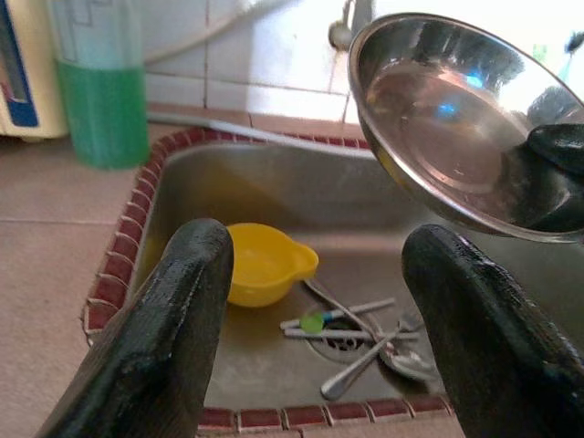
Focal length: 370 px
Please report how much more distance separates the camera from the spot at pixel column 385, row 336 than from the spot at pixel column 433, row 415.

About 9.2 in further away.

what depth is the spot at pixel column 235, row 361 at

That's 13.8 in.

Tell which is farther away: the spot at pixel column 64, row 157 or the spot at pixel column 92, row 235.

It would be the spot at pixel column 64, row 157.

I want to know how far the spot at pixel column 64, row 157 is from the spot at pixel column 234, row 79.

Close to 9.0 in.

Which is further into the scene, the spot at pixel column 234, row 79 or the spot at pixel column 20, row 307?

Probably the spot at pixel column 234, row 79.

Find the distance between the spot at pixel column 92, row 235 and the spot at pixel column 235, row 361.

7.3 in or so.

